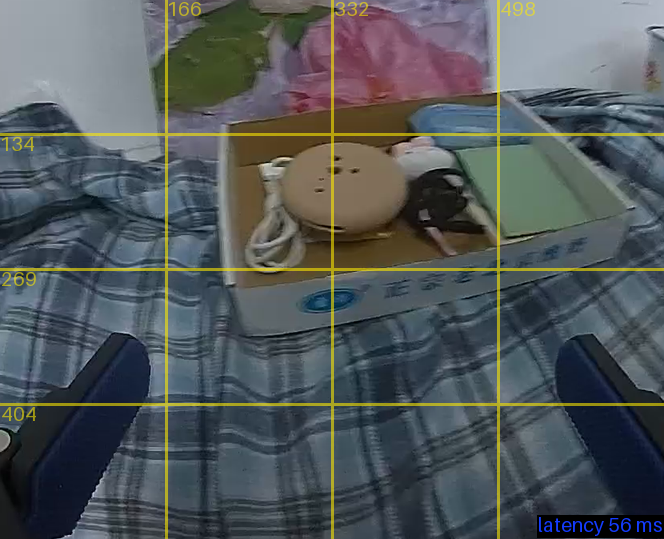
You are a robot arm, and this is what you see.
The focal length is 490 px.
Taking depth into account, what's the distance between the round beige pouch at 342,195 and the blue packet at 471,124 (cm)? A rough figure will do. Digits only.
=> 13
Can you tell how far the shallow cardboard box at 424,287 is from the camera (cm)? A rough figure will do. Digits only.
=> 25
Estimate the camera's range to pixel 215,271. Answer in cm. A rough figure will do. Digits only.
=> 30
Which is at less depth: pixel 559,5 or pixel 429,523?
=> pixel 429,523
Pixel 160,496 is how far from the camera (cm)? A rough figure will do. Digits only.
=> 18
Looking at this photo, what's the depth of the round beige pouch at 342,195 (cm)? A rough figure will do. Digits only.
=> 29
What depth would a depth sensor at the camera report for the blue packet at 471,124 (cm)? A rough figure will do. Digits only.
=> 34
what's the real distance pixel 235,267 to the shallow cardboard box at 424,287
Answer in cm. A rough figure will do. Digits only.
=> 10
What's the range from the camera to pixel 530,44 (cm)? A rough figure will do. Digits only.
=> 46
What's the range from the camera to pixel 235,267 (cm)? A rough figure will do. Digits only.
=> 25
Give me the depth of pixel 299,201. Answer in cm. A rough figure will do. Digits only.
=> 29
